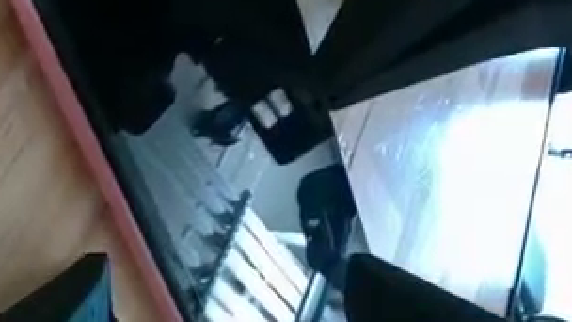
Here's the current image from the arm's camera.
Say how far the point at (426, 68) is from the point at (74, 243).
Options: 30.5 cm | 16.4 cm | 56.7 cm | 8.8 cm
8.8 cm
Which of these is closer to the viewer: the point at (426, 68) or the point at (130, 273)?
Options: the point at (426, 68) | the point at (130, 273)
the point at (130, 273)
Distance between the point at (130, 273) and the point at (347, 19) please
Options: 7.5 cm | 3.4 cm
7.5 cm
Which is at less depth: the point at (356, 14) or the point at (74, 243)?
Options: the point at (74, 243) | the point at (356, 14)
the point at (74, 243)
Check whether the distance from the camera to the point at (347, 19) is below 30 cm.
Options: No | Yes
Yes
